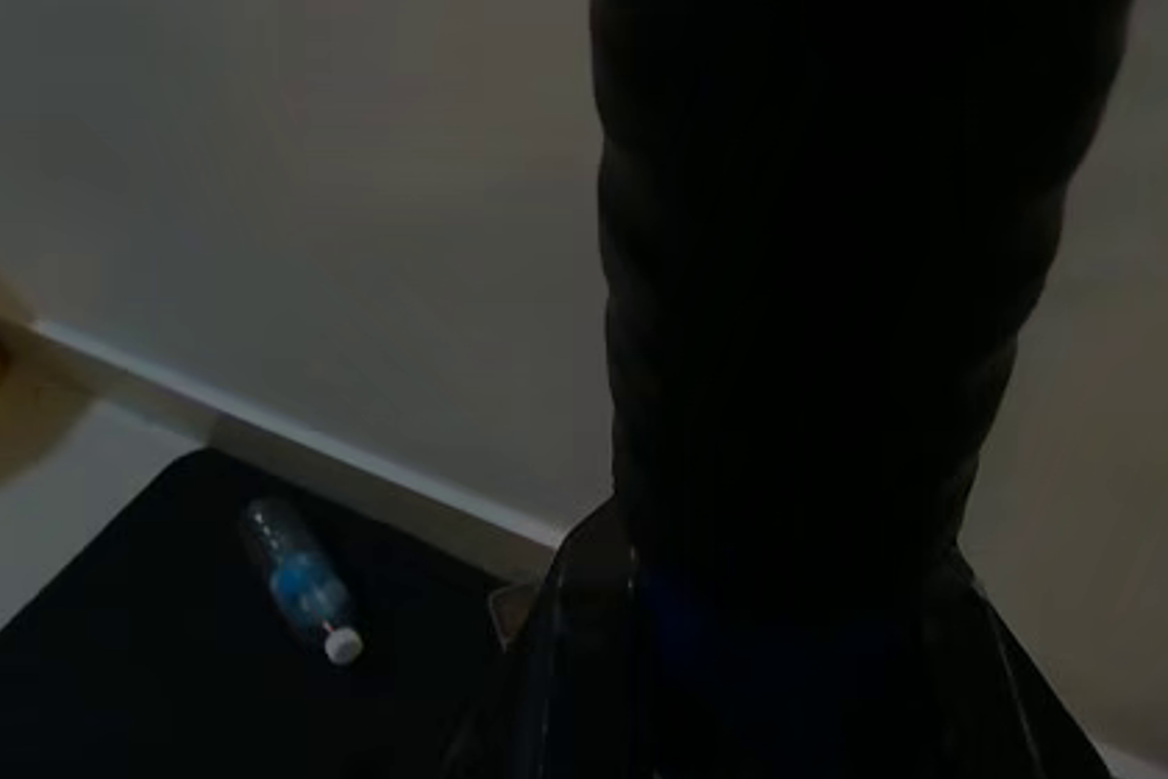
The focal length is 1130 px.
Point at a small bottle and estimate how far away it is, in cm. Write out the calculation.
Pixel: (287, 555)
Endpoints: (273, 600), (330, 565)
Size in pixels = √((330 - 273)² + (600 - 565)²) = 67 px
True size ≈ 5.5 cm
Depth = focal length · true size / size in pixels = 1130 · 5.5 / 67 = 92.8 cm
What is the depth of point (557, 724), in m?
0.068
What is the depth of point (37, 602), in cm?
107.1
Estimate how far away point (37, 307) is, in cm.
119.8
